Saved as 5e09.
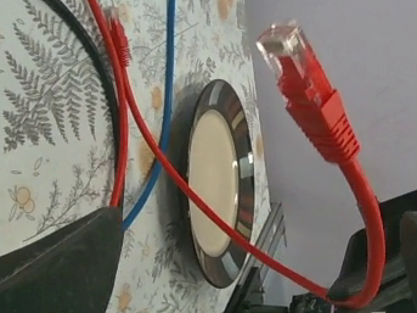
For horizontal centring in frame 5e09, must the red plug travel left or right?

left

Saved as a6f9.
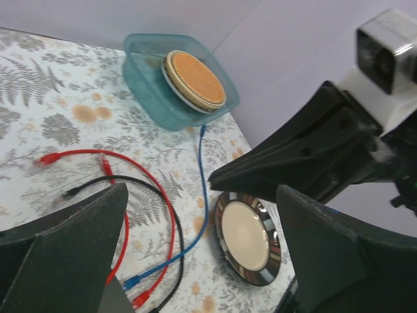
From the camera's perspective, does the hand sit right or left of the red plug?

right

